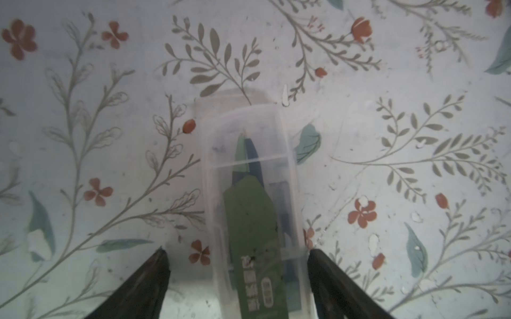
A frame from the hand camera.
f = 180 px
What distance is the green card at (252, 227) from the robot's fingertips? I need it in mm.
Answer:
26mm away.
